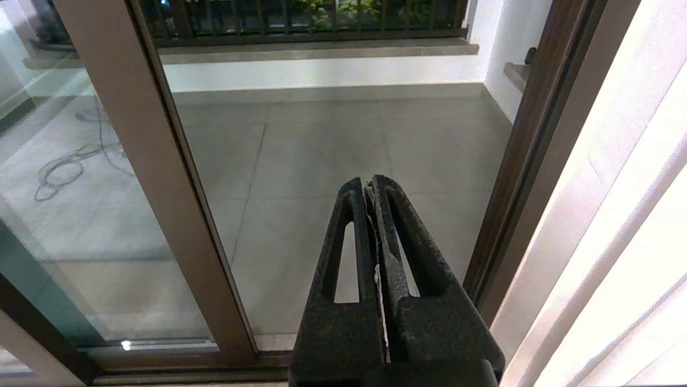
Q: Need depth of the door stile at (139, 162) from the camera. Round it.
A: Looks like 22 in.
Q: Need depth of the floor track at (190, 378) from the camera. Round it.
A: Looks like 37 in.
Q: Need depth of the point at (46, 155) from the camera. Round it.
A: Looks like 22 in.
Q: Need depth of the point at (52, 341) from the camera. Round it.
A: Looks like 33 in.
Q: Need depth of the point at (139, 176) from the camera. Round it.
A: Looks like 22 in.
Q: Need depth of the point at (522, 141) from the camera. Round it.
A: Looks like 23 in.
